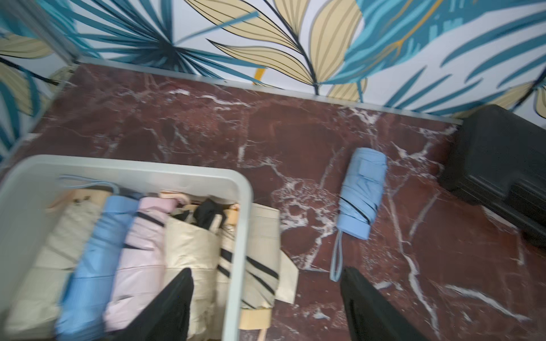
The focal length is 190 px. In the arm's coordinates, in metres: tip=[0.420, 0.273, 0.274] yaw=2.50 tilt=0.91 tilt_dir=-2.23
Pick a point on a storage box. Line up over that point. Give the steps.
Storage box: pixel (245, 207)
Going straight down, the gripper lands at: (265, 270)
Error right in the picture: about -0.025 m
Error up in the picture: about 0.062 m
Picture right, in the arm's axes = (cos(yaw), sin(yaw)) = (cos(2.50), sin(2.50)) = (-0.801, 0.598)
Picture up, in the arm's axes = (-sin(yaw), cos(yaw)) = (-0.598, -0.801)
Move = error right * picture right + error up * picture up = -0.025 * (-0.801, 0.598) + 0.062 * (-0.598, -0.801) = (-0.017, -0.065) m
New position = tip + move = (0.420, 0.273) + (-0.017, -0.065) = (0.403, 0.208) m
Length of the move = sqrt((-0.017)^2 + (-0.065)^2) = 0.067 m
Already lined up (within 0.02 m)? 0.067 >= 0.02, so no
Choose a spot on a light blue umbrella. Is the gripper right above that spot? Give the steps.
Light blue umbrella: pixel (362, 191)
Going straight down, the gripper lands at: (265, 270)
Error right in the picture: about 0.170 m
Error up in the picture: about 0.118 m
Picture right, in the arm's axes = (cos(yaw), sin(yaw)) = (cos(2.50), sin(2.50)) = (-0.801, 0.598)
Picture up, in the arm's axes = (-sin(yaw), cos(yaw)) = (-0.598, -0.801)
Move = error right * picture right + error up * picture up = 0.170 * (-0.801, 0.598) + 0.118 * (-0.598, -0.801) = (-0.207, 0.007) m
New position = tip + move = (0.420, 0.273) + (-0.207, 0.007) = (0.213, 0.280) m
Length of the move = sqrt((-0.207)^2 + 0.007^2) = 0.207 m
Lined up (within 0.02 m)? 0.207 >= 0.02, so no
